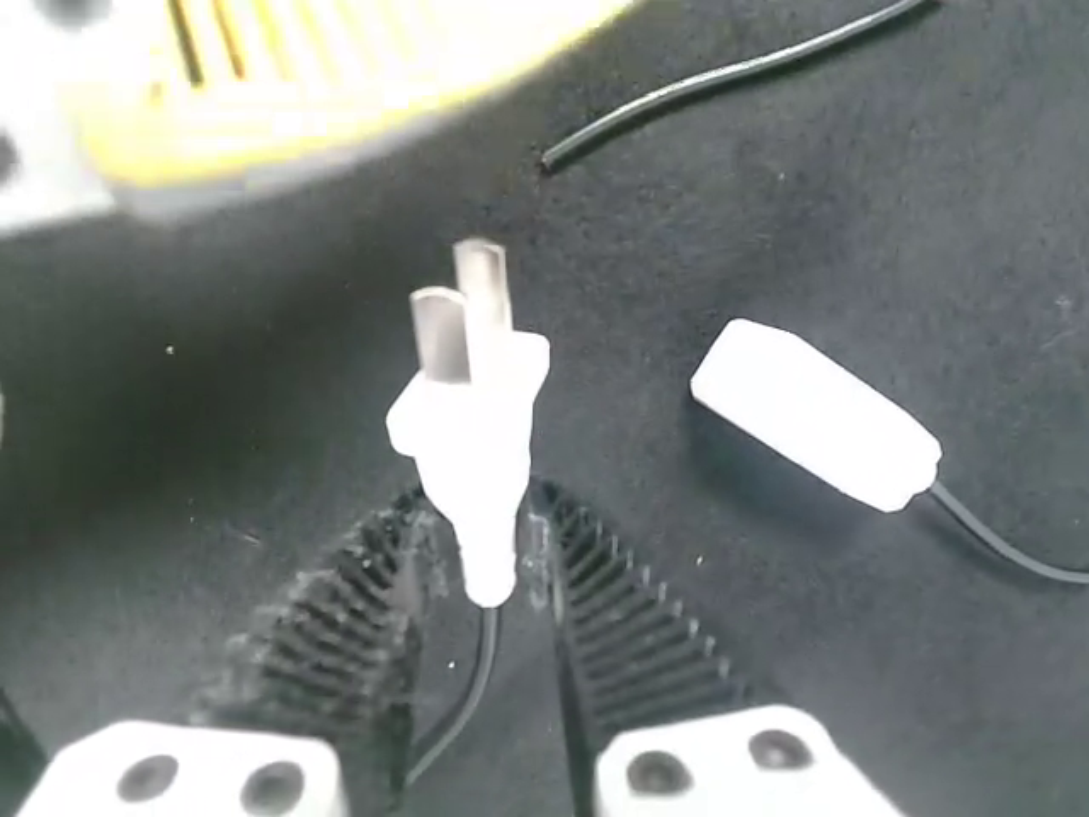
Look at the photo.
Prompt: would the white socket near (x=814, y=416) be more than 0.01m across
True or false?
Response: True.

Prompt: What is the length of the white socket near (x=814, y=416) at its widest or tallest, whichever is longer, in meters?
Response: 0.054m.

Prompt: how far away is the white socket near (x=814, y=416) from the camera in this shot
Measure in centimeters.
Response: 15.6cm or so.

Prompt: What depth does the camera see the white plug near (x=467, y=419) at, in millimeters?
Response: About 110mm.

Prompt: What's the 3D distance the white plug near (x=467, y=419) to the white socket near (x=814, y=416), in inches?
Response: Estimated: 3.2in.

